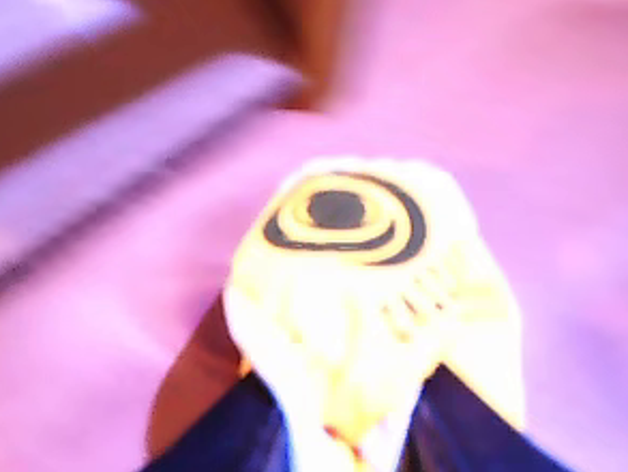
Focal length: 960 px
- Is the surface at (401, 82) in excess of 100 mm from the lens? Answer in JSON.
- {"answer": true}
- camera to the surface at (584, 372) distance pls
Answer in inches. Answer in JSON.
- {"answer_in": 6.4}
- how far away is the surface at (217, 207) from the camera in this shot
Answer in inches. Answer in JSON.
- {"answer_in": 6.7}
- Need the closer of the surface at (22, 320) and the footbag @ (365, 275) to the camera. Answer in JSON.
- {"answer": "footbag @ (365, 275)"}
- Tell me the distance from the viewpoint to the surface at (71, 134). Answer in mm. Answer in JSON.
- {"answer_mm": 158}
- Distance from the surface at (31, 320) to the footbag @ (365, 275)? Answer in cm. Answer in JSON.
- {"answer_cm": 7.0}
